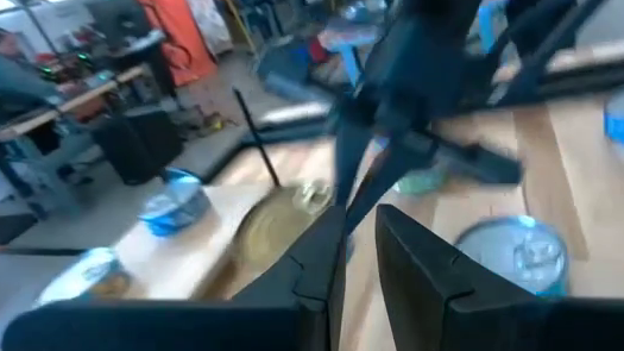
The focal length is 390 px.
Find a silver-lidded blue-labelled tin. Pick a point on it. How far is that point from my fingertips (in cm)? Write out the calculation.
Where the fingertips would meet: pixel (365, 224), depth ≈ 11.0 cm
Silver-lidded blue-labelled tin: pixel (510, 243), depth ≈ 31.0 cm
Ahead = object depth - fingertip depth = 31.0 - 11.0 = 20.0 cm
Right of the fingertips ≈ 13.6 cm
Down from the fingertips ≈ 5.1 cm
Straight-line distance = sqrt(ahead^2 + right^2 + down^2) = sqrt(20.0^2 + 13.6^2 + 5.1^2) = 24.7 cm
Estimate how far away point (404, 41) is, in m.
0.225
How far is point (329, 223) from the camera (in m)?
0.091
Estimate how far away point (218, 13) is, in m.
4.598
